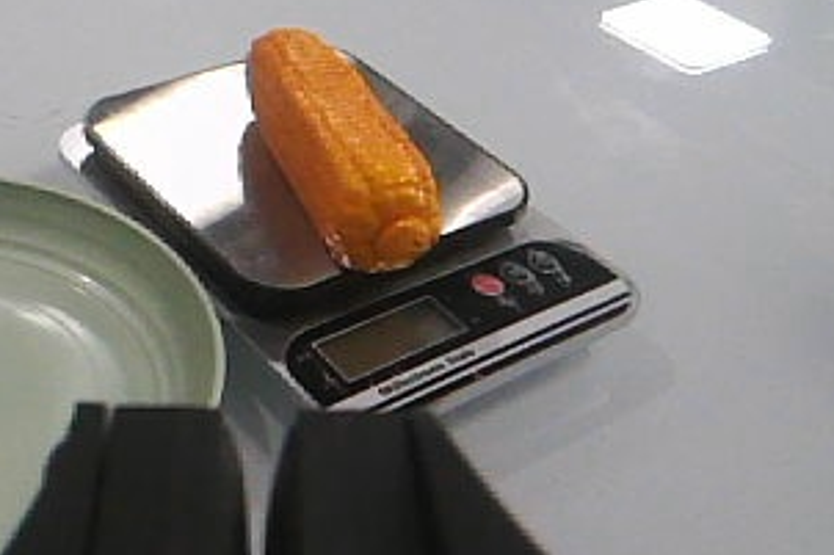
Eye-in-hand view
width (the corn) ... 1.7 in
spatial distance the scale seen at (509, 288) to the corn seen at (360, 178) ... 3.2 in
